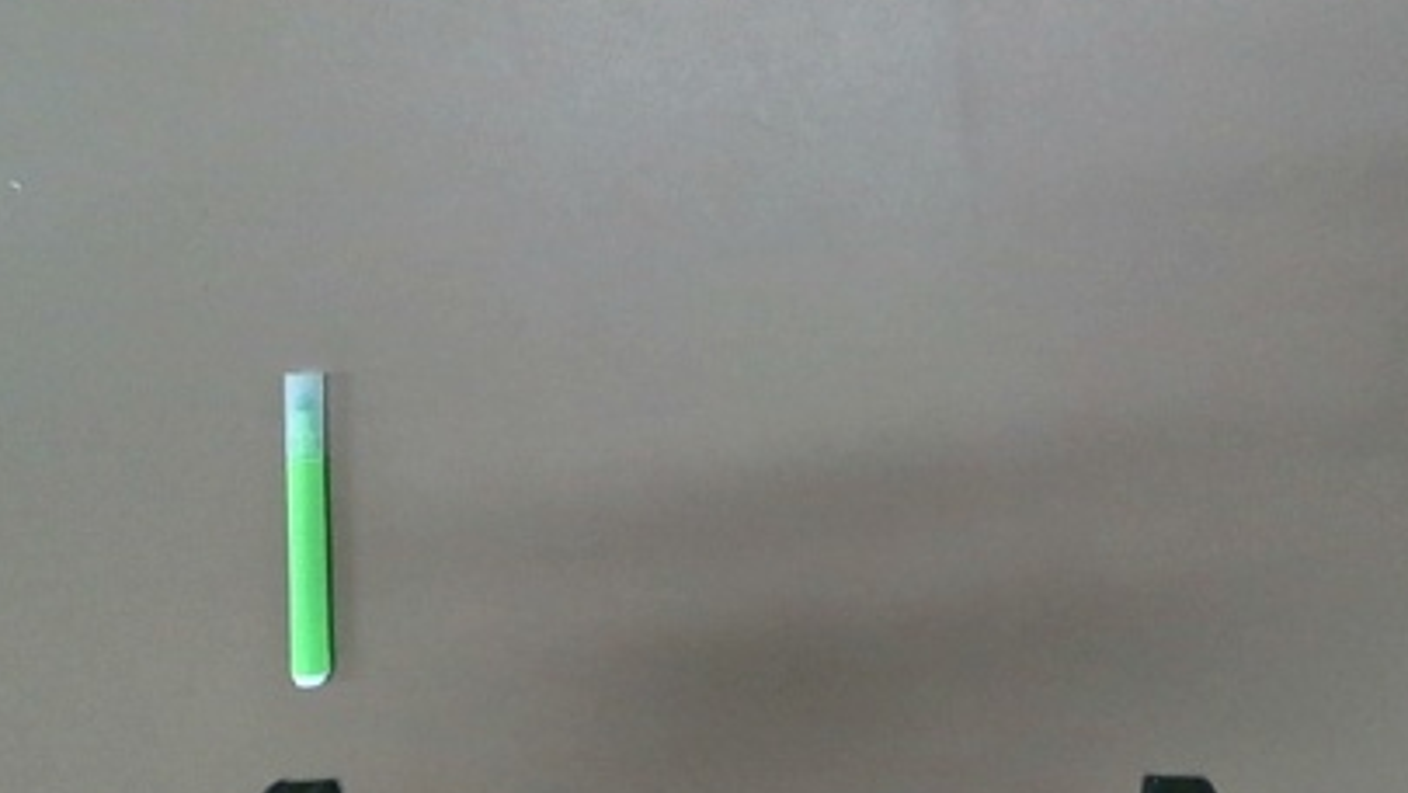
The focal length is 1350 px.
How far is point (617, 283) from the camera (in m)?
0.555
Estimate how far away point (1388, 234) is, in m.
0.551
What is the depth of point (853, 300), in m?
0.555
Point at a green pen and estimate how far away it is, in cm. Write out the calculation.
Pixel: (307, 387)
Endpoints: (305, 373), (312, 686)
Size in the image = √((312 − 305)² + (686 − 373)²) = 313 px
Physical size ≈ 13.2 cm
Distance from the camera = focal length × physical size / size in the image = 1350 × 13.2 / 313 = 56.9 cm
